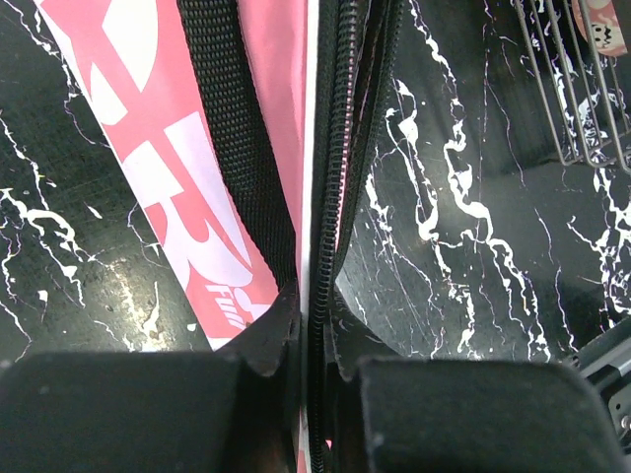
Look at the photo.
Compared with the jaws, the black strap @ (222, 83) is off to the left.
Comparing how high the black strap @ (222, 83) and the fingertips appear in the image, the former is higher.
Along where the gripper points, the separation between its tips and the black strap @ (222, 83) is 1.8 inches.
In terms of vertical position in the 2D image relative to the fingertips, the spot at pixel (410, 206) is further up.
